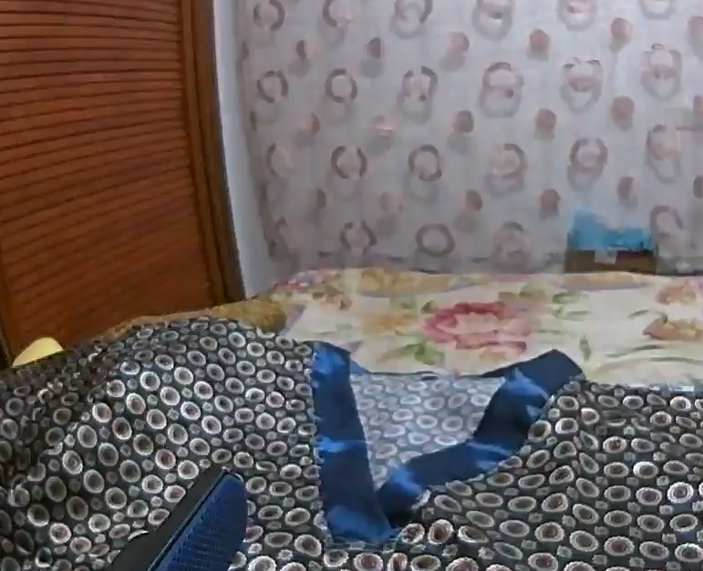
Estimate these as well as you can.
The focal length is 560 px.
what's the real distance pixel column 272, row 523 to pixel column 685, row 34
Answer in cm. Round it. 207 centimeters
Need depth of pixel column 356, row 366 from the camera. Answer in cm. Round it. 51 centimeters
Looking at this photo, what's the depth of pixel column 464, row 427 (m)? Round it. 0.39 meters
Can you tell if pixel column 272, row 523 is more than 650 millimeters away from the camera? no
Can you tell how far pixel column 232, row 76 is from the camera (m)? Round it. 2.23 meters
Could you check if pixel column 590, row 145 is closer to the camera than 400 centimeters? yes
